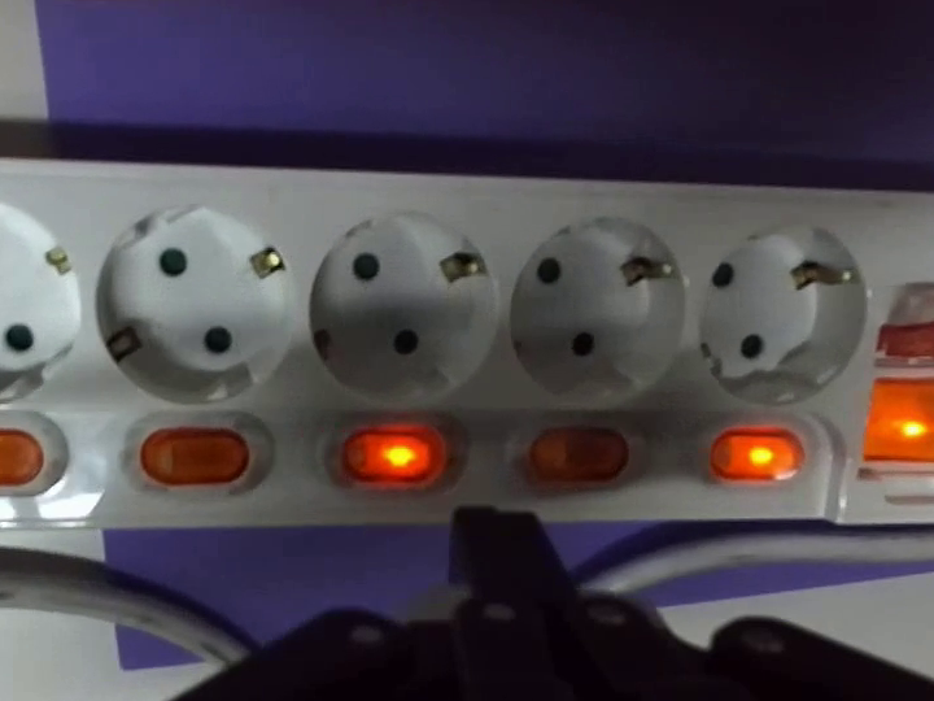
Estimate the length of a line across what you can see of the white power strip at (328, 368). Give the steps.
Actual size ≈ 7.2 cm
Endpoints: (328, 173), (328, 522)
Size in pixels = 522 − 173 = 349 px
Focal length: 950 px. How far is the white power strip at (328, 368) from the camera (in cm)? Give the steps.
Distance = focal length × actual size / size in pixels = 950 × 7.2 / 349 = 19.6 cm
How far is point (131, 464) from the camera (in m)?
0.197
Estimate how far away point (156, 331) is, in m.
0.206
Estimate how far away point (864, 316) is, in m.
0.209
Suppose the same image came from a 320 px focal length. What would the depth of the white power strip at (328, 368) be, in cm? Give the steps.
Distance = focal length × actual size / size in pixels = 320 × 7.2 / 349 = 6.6 cm
